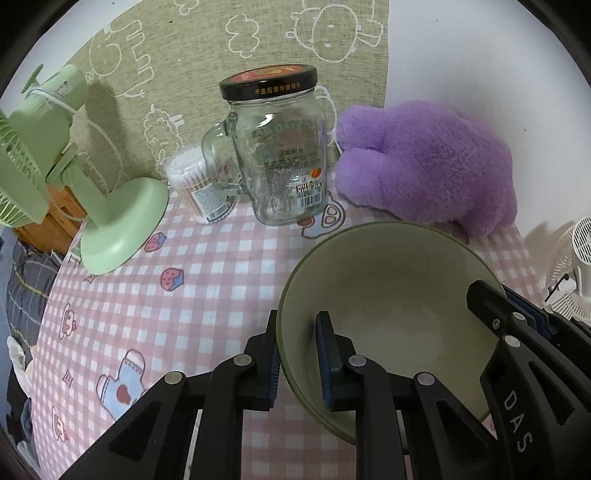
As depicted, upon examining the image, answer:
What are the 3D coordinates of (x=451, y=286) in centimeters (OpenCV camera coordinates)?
(9.7, 1.8, 11.9)

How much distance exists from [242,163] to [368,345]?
16.5cm

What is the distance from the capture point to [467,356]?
96mm

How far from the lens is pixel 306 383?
3.59 inches

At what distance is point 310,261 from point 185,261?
15.0 cm

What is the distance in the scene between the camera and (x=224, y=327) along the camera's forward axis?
6.69 inches

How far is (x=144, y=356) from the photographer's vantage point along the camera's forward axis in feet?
0.512

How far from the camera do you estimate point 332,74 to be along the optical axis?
0.176 metres

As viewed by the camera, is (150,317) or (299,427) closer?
(299,427)

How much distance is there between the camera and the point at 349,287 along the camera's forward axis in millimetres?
136

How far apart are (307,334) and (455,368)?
0.094 meters

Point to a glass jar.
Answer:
(281, 155)

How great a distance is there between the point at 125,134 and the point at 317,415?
1.281 ft

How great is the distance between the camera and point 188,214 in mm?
246

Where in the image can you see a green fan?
(74, 177)

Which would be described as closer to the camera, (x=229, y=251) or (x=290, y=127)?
(x=290, y=127)

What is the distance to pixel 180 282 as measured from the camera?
0.639 feet

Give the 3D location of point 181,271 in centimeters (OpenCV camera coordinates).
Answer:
(-11.4, 1.3, 20.2)

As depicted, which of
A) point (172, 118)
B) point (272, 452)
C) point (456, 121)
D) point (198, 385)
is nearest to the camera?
point (198, 385)
